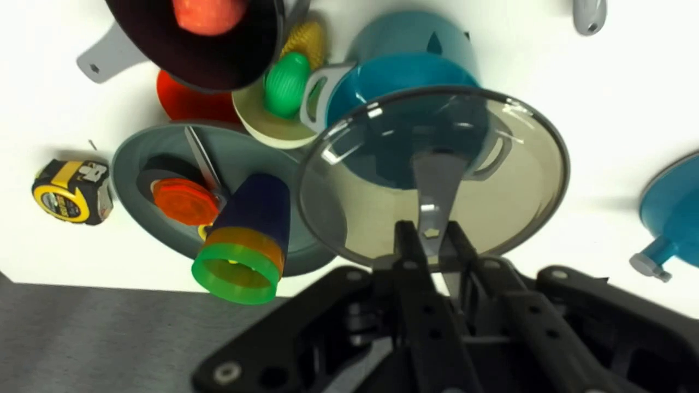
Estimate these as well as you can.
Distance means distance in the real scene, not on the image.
The spot at <644, 190> lies at a distance from the spot at <73, 373> of about 1.265 meters.
The actual distance between the spot at <255, 348> and the spot at <449, 279> is close to 0.086 meters.
The camera sees the spot at <644, 190> at a depth of 0.390 meters.
The depth of the spot at <347, 101> is 0.254 meters.
The nearer to the camera, of the spot at <255, 348> and the spot at <40, 334>, is the spot at <255, 348>.
The actual distance between the spot at <40, 334> and the spot at <347, 101> is close to 1.282 meters.
From where the picture was taken, the spot at <449, 279> is about 0.153 meters away.
